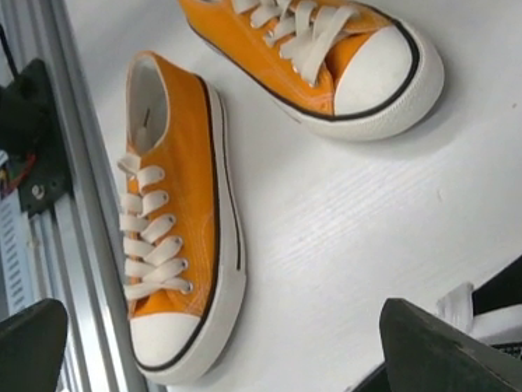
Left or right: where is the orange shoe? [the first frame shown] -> right
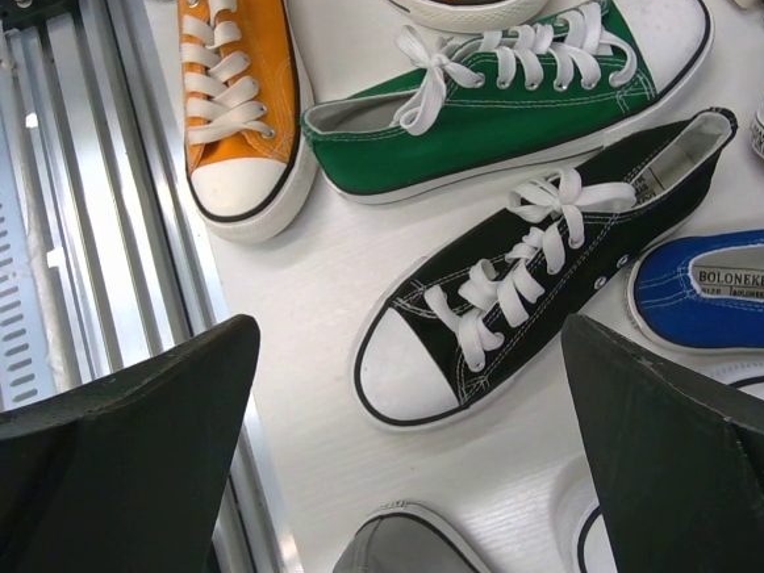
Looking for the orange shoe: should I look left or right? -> left
